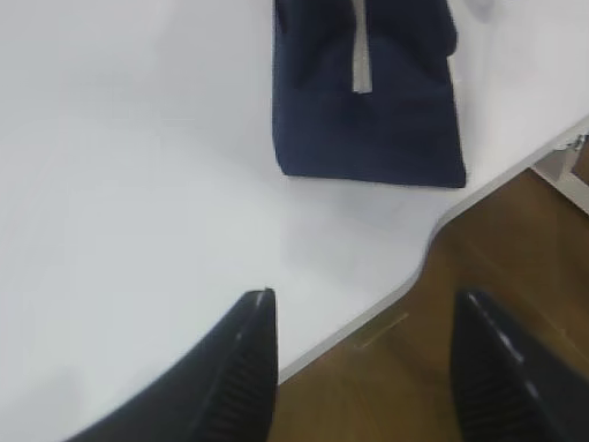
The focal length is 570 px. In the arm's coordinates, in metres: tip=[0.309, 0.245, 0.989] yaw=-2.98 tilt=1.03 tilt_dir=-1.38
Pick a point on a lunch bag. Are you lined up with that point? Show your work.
Lunch bag: pixel (365, 96)
Spot straight below the gripper: below the picture
Gap right in the picture ≈ -0.003 m
Gap up in the picture ≈ 0.206 m
Picture right, in the arm's axes = (cos(yaw), sin(yaw)) = (cos(-2.98), sin(-2.98)) = (-0.987, -0.161)
Picture up, in the arm's axes = (-sin(yaw), cos(yaw)) = (0.161, -0.987)
Move = gap right · picture right + gap up · picture up = -0.003 · (-0.987, -0.161) + 0.206 · (0.161, -0.987) = (0.036, -0.203) m
Goal = tip + move = (0.309, 0.245) + (0.036, -0.203) = (0.345, 0.042) m
Distance to move = √(0.036² + (-0.203)²) = 0.206 m
Lined up (within 0.02 m)? 0.206 ≥ 0.02, so no
